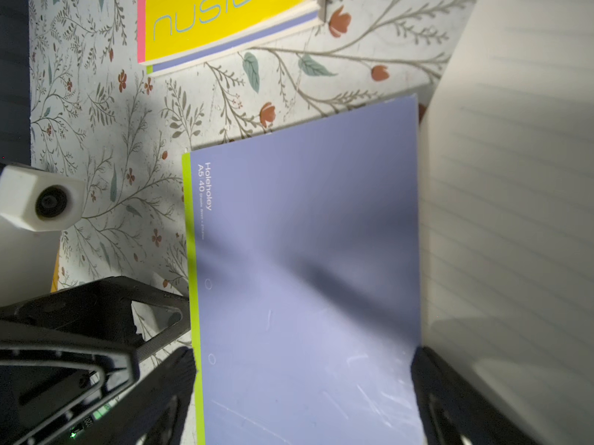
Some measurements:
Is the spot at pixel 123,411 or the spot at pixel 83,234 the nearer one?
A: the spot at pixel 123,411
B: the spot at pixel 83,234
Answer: A
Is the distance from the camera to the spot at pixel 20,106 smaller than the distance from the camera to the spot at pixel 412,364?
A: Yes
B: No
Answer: B
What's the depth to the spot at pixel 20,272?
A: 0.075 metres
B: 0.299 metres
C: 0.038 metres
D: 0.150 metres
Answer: D
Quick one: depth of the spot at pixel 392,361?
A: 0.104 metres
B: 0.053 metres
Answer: A
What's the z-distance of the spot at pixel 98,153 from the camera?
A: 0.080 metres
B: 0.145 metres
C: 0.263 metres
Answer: C
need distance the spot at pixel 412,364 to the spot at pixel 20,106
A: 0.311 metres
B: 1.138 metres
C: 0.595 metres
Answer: C
